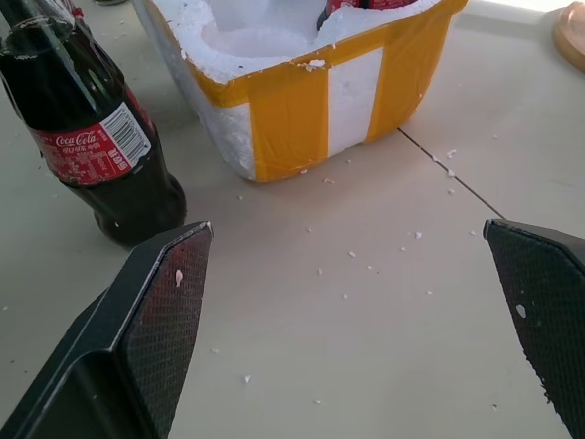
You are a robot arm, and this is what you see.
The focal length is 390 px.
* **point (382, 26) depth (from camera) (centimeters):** 20.9
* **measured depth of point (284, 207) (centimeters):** 27.9
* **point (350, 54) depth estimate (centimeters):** 21.2
